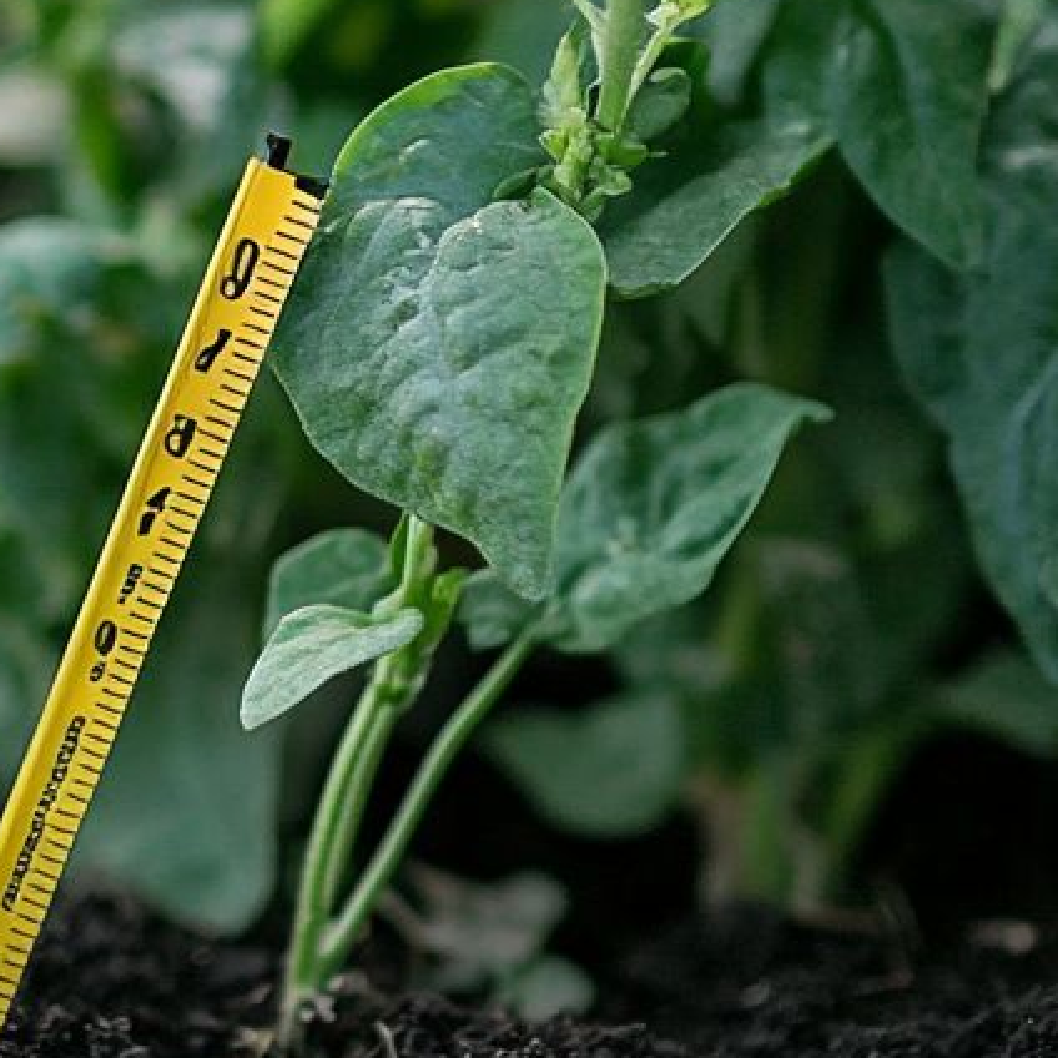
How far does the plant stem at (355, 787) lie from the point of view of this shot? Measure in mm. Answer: ~628 millimetres
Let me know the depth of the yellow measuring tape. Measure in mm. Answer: ~592 millimetres
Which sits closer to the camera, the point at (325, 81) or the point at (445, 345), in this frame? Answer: the point at (445, 345)
